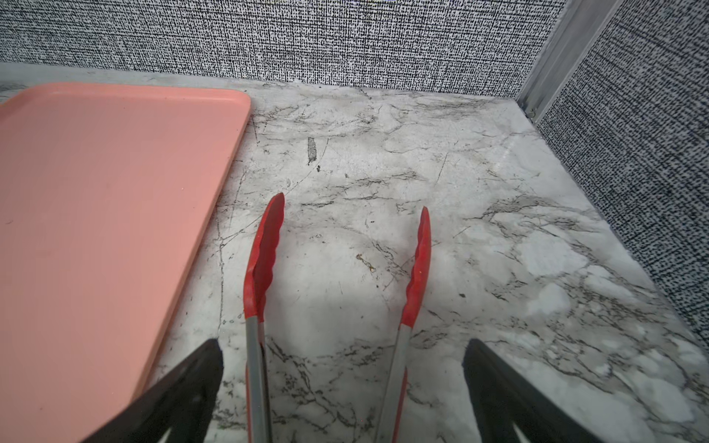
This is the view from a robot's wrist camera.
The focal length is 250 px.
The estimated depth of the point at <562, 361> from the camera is 6.3 in.
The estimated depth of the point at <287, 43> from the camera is 14.8 in.
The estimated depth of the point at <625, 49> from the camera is 11.4 in.
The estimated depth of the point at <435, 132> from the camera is 12.2 in.
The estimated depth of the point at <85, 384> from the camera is 5.4 in.
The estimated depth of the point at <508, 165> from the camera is 11.0 in.
